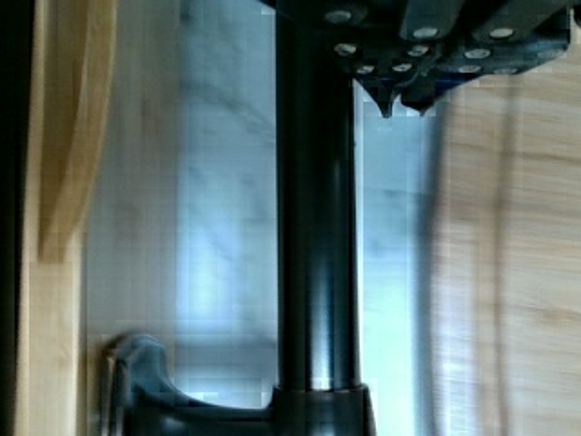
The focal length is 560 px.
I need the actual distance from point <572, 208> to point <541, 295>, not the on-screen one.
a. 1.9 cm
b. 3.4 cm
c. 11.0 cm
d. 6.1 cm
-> b
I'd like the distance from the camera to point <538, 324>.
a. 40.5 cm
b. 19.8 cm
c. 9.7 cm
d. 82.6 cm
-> b
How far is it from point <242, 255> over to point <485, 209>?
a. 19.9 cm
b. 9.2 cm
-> b
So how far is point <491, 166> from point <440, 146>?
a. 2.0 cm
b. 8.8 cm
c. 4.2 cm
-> a
